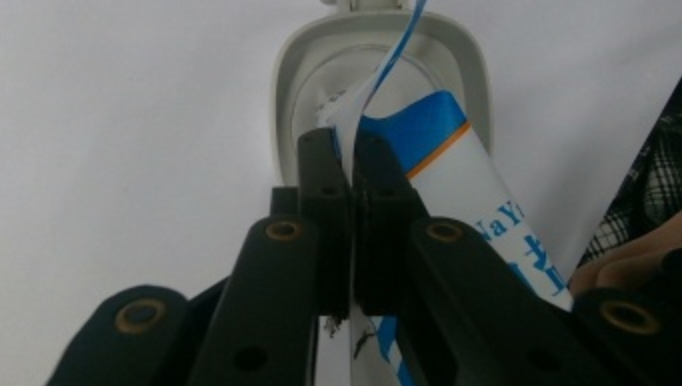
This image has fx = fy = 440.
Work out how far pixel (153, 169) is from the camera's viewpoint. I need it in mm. 235 mm
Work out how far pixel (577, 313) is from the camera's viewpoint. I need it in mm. 65 mm
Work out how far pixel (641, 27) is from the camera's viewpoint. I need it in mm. 263 mm
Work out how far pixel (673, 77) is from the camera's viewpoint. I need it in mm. 268 mm
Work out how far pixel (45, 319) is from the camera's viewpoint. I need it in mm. 234 mm
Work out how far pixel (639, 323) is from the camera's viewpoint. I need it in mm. 64 mm
